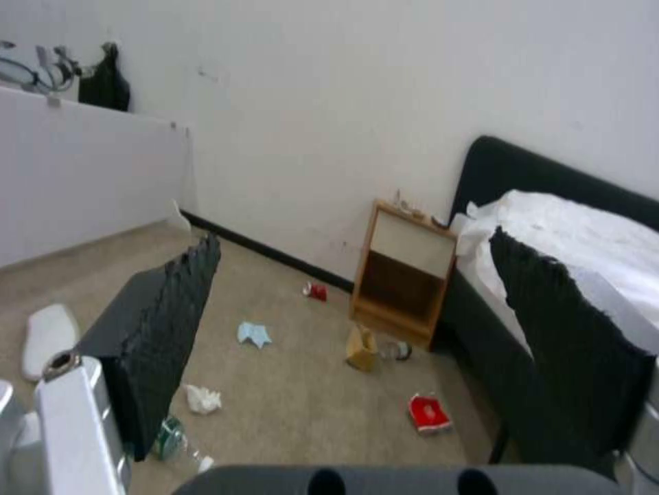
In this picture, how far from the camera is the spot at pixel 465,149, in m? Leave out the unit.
1.73
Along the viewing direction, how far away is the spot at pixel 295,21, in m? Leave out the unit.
1.74
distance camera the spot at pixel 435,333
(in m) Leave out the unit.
1.69
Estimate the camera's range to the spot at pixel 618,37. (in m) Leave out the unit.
1.57
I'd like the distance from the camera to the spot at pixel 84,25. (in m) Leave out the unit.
1.84
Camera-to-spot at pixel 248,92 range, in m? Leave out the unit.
1.82
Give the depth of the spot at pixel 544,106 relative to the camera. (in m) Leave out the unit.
1.66
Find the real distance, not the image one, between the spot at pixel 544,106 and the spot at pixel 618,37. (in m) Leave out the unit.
0.37
